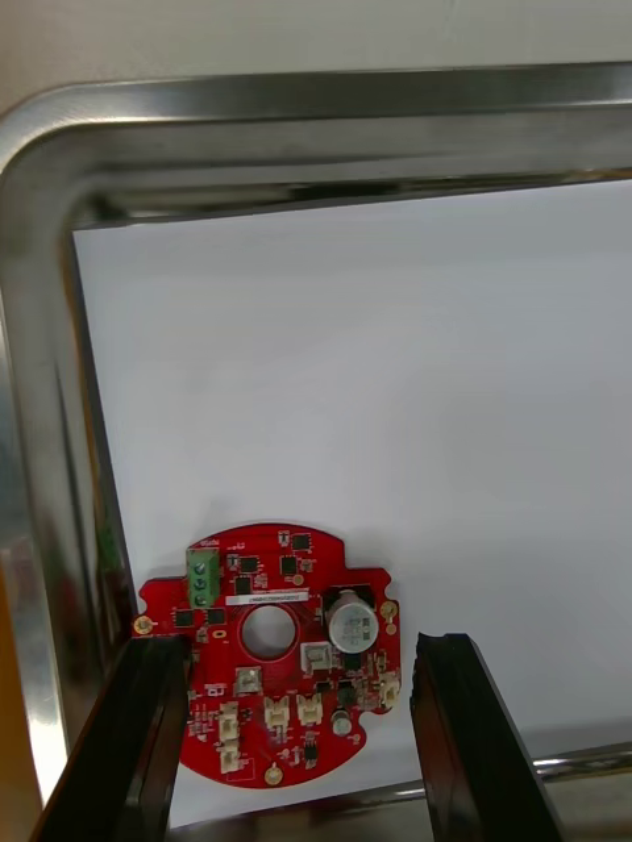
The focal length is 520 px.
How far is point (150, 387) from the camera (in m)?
0.169
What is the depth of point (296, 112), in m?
0.134
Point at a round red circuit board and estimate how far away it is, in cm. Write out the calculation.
Position in the image: (308, 708)
Opposite edges: (234, 530), (323, 773)
Apparent span = sqrt((323 - 234)**2 + (773 - 530)**2) = 259 px
Real span ~ 9.1 cm
Depth = focal length * real span / apparent span = 520 * 9.1 / 259 = 18.3 cm
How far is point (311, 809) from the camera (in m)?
0.188
